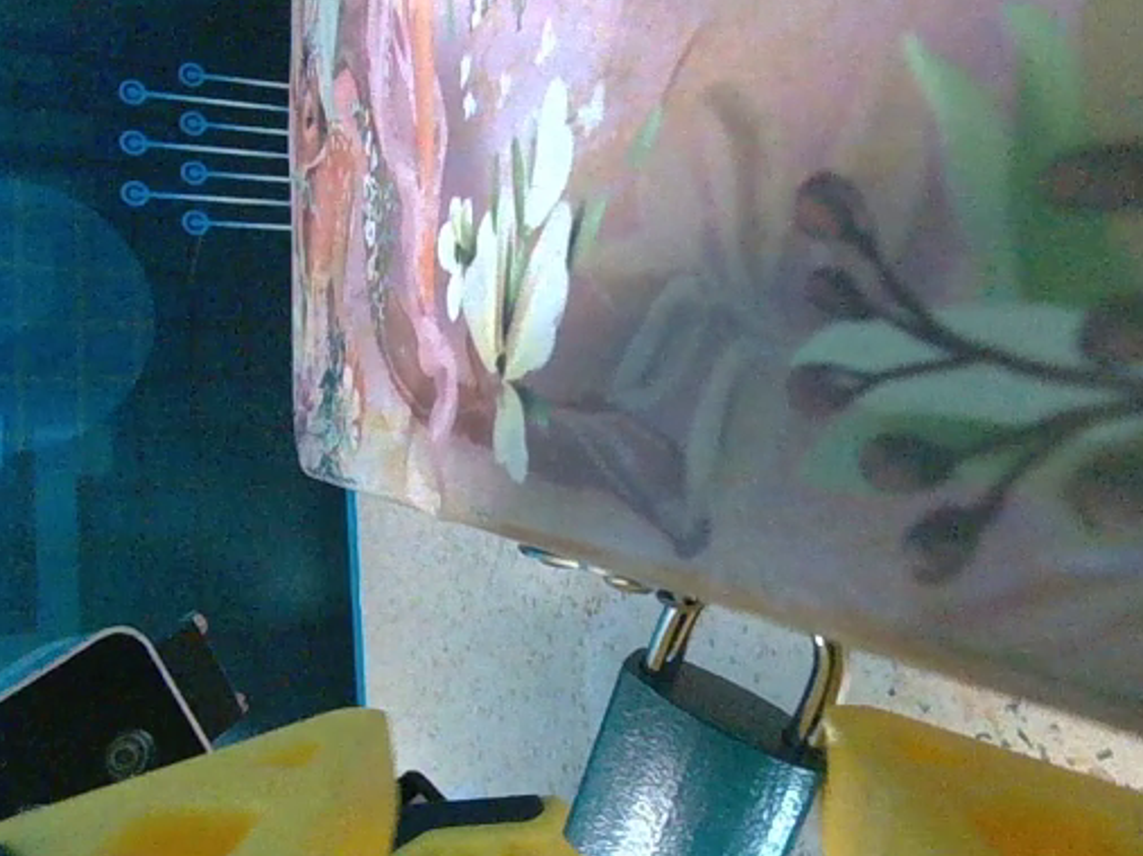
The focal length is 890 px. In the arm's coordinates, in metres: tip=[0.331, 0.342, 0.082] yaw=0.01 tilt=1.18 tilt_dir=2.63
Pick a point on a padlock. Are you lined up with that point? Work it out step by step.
Padlock: at (703, 800)
Spot straight below the gripper: (645, 744)
Offset right in the picture ≈ 0.005 m
Offset up in the picture ≈ -0.005 m
Picture right, in the arm's axes = (cos(yaw), sin(yaw)) = (cos(0.01), sin(0.01)) = (1.000, 0.010)
Picture up, in the arm's axes = (-sin(yaw), cos(yaw)) = (-0.010, 1.000)
Move = offset right × picture right + offset up × picture up = 0.005 × (1.000, 0.010) + (-0.005) × (-0.010, 1.000) = (0.005, -0.005) m
Goal = tip + move = (0.331, 0.342) + (0.005, -0.005) = (0.336, 0.337) m
Length of the move = √(0.005² + (-0.005)²) = 0.007 m
Lined up (within 0.02 m)? 0.007 < 0.02, so yes
